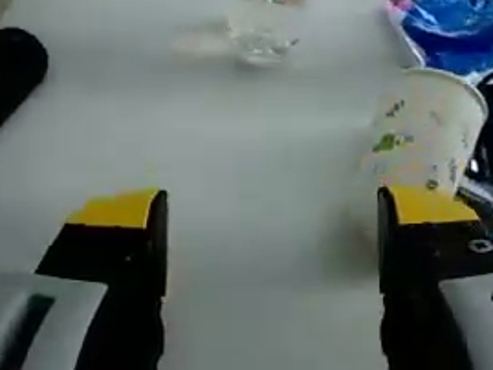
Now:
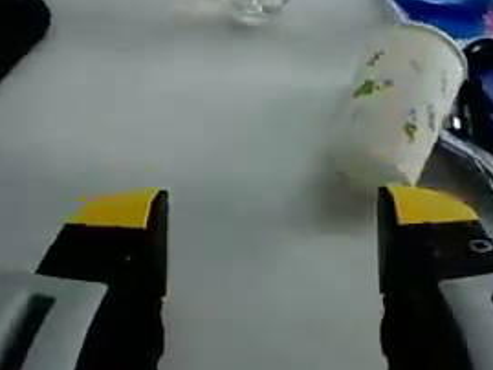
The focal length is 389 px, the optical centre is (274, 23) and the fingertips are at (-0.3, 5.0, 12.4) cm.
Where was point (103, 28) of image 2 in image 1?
[103, 68]
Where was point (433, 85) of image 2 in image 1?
[455, 137]
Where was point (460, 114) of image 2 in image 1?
[478, 156]
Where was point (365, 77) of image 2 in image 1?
[385, 130]
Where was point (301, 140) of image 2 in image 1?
[315, 188]
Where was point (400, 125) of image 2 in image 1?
[422, 181]
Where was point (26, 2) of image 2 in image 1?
[23, 42]
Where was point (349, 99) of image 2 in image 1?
[367, 152]
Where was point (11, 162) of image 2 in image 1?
[15, 215]
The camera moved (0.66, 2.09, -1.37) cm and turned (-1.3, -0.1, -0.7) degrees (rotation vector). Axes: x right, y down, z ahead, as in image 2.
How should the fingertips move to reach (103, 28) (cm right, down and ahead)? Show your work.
Match in image 1: (103, 68)
Lens distortion: too large to triangulate
Depth ≈ 25.6 cm
Right of the camera ≈ -12.1 cm
Down from the camera ≈ 0.3 cm
Offset = (right, down, depth) − fingertips = (-12.1, 0.3, 25.6) − (-0.3, 5.0, 12.4) = (-11.8, -4.7, 13.2) cm
Between the fingers? no
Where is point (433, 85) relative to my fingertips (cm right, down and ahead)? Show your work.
Match in image 1: (455, 137)
Lens distortion: too large to triangulate
Depth ≈ 18.4 cm
Right of the camera ≈ 8.1 cm
Down from the camera ≈ 3.1 cm
Offset = (right, down, depth) − fingertips = (8.1, 3.1, 18.4) − (-0.3, 5.0, 12.4) = (8.4, -1.9, 6.0) cm
Between the fingers? no
